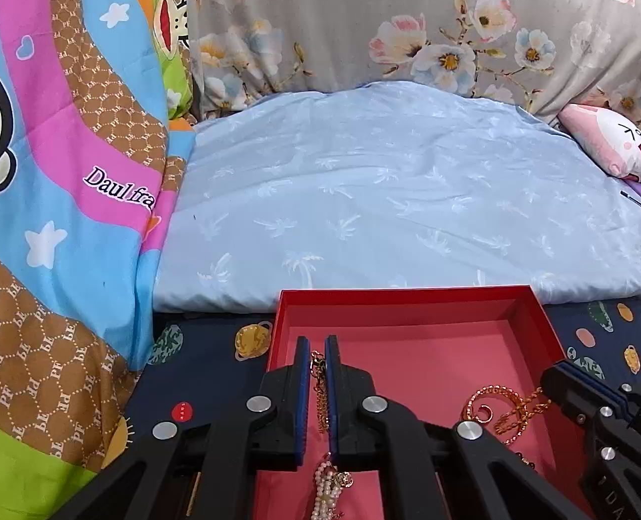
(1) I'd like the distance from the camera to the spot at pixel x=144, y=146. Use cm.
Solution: 40.5 cm
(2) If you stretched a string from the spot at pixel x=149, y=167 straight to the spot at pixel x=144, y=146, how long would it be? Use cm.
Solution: 5.2 cm
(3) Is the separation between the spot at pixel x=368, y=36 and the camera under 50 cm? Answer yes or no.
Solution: No
